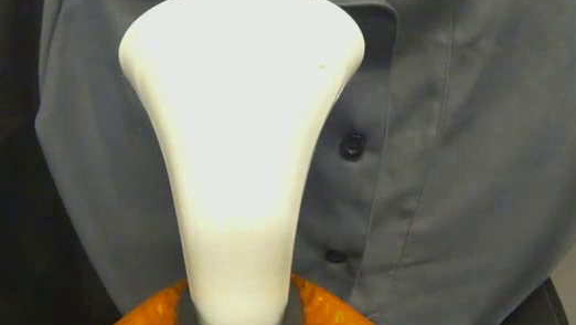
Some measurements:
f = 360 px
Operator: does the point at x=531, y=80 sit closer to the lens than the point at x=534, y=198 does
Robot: Yep
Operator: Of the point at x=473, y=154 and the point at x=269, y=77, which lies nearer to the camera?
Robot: The nearer one is the point at x=269, y=77.
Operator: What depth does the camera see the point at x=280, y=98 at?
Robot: 4.5 inches, roughly.
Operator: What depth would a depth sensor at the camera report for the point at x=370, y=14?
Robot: About 6.9 inches from the camera.
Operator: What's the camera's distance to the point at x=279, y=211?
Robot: Around 4.6 inches.
